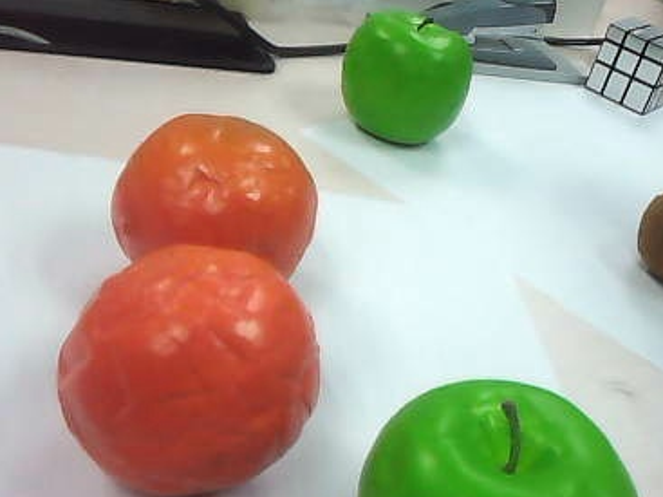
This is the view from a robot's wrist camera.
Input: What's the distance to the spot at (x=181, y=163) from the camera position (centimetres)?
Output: 31.2 centimetres.
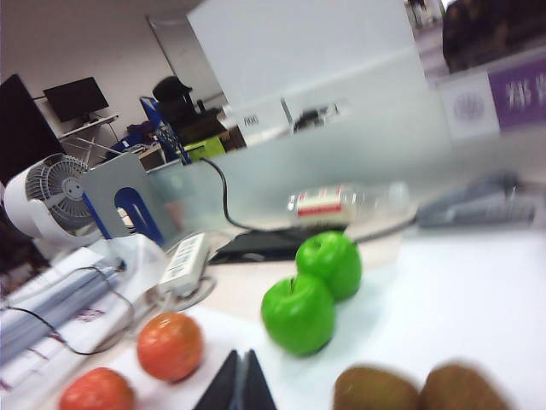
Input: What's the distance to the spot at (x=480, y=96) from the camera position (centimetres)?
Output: 50.0 centimetres.
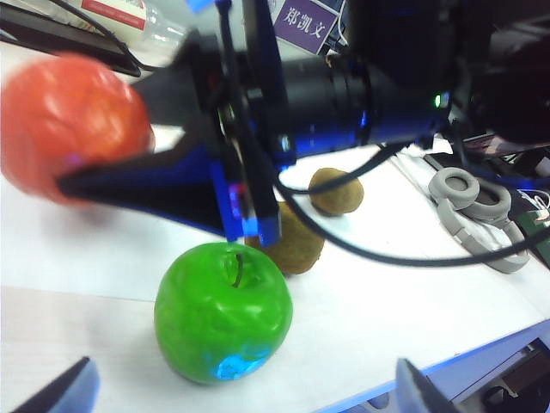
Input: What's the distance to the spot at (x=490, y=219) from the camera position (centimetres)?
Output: 68.2 centimetres.
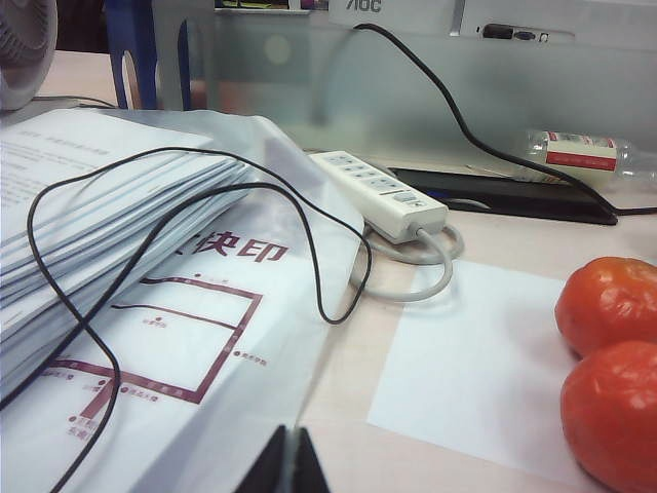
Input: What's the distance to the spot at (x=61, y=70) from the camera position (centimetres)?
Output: 101.5 centimetres.
